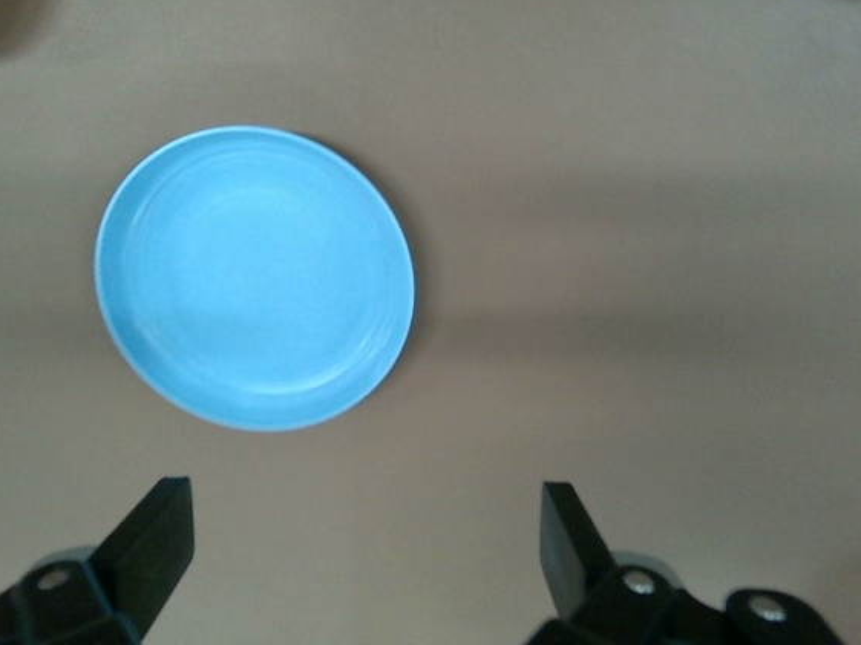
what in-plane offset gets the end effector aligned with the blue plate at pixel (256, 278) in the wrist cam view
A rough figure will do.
0.09 metres left and 0.03 metres up to line up with the blue plate.
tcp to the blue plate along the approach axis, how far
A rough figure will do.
It's 0.23 metres.
